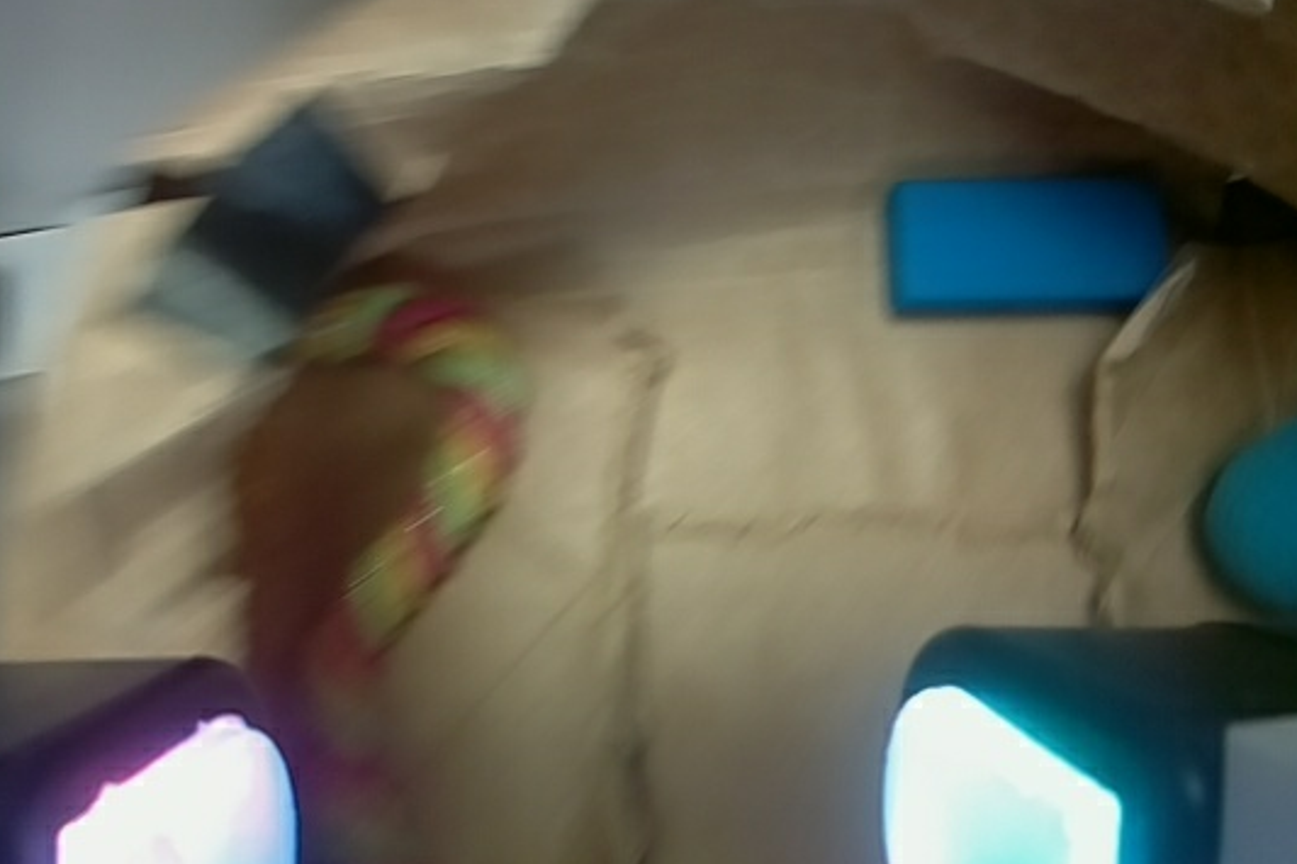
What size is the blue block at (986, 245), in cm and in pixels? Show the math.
True span ≈ 6.4 cm
Endpoints: (889, 245), (1166, 245)
Span in the image = 1166 − 889 = 277 px
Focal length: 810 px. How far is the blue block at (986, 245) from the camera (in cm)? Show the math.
Depth = focal length × true span ÷ span in the image = 810 × 6.4 ÷ 277 = 18.7 cm
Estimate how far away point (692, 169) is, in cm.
18.4
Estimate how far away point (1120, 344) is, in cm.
17.7
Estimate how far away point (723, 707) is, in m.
0.182
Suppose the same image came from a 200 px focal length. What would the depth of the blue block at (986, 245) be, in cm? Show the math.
Depth = focal length × true span ÷ span in the image = 200 × 6.4 ÷ 277 = 4.6 cm
